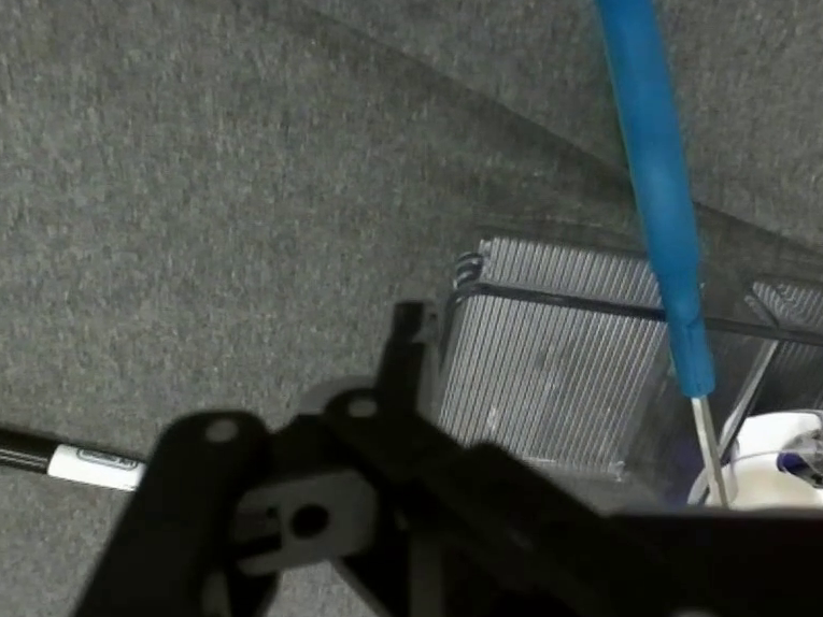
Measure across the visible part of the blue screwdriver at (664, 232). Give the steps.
Physical size ≈ 1.3 cm
Opposite edges: (644, 237), (696, 226)
Size in the image = √((696 − 644)² + (237 − 226)²) = 53 px
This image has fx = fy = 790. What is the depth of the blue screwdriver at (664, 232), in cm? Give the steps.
Distance from the camera = focal length × physical size / size in the image = 790 × 1.3 / 53 = 19.4 cm
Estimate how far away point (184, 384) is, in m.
0.314
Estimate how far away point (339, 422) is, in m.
0.112
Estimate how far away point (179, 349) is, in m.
0.305
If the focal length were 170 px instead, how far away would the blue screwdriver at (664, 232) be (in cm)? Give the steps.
Distance from the camera = focal length × physical size / size in the image = 170 × 1.3 / 53 = 4.2 cm
